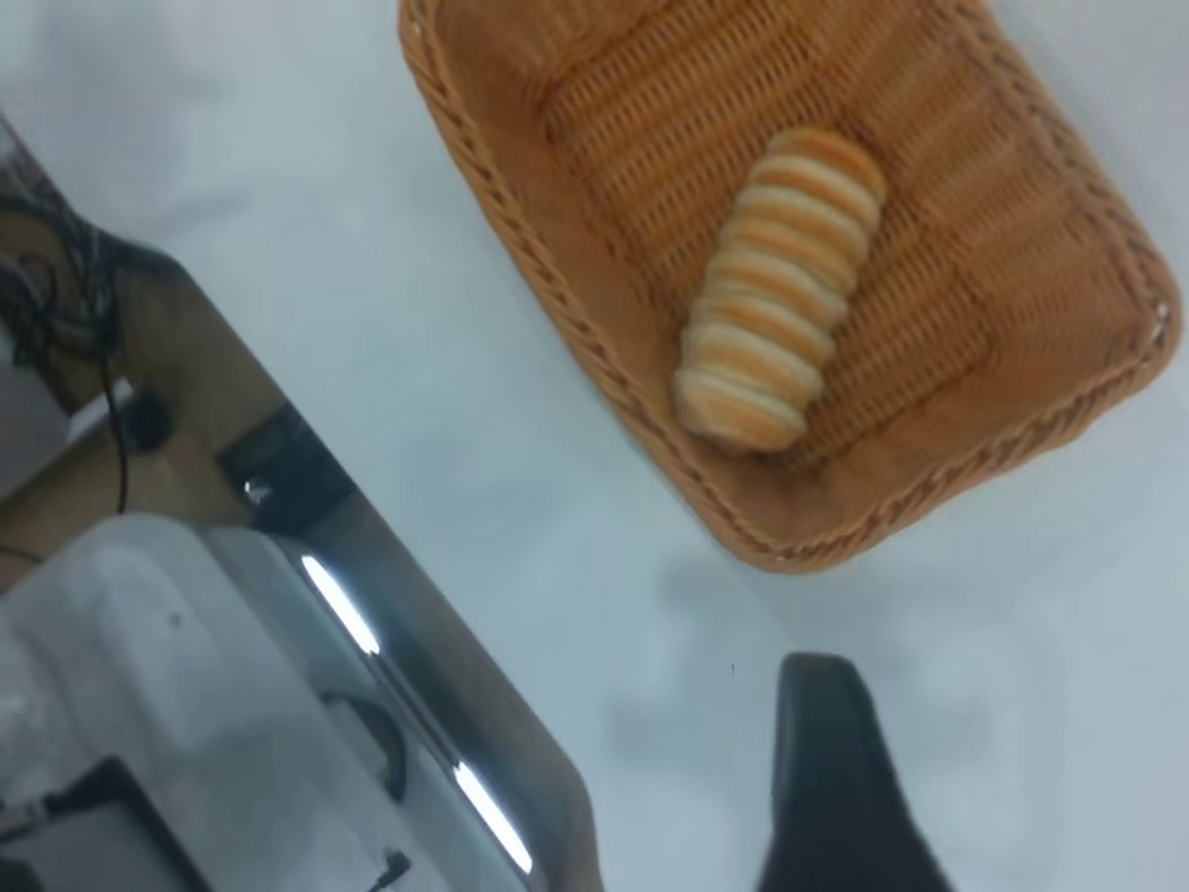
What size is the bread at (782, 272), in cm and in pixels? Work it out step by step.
True span ≈ 14.3 cm
Edges: (724, 449), (829, 134)
Apparent span = √((829 - 724)² + (449 - 134)²) = 332 px
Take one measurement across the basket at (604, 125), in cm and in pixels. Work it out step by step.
True span ≈ 20.5 cm
Edges: (562, 332), (1009, 46)
Apparent span = √((1009 - 562)² + (332 - 46)²) = 531 px
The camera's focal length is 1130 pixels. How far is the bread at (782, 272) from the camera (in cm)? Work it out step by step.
Depth = focal length × true span / apparent span = 1130 × 14.3 / 332 = 48.7 cm
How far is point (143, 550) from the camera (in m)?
0.827
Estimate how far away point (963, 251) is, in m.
0.507
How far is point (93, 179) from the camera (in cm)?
56.1
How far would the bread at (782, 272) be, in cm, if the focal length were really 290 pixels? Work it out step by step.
Depth = focal length × true span / apparent span = 290 × 14.3 / 332 = 12.5 cm
